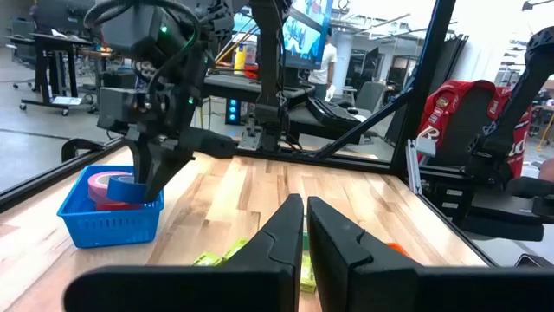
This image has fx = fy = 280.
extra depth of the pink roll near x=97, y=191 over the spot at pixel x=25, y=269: 0.09 metres
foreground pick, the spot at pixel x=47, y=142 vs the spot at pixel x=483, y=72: the spot at pixel x=47, y=142
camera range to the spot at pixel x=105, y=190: 0.42 metres
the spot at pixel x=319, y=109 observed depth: 1.28 metres
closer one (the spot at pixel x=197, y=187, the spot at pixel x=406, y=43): the spot at pixel x=197, y=187
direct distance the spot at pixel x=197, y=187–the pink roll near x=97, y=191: 0.21 metres
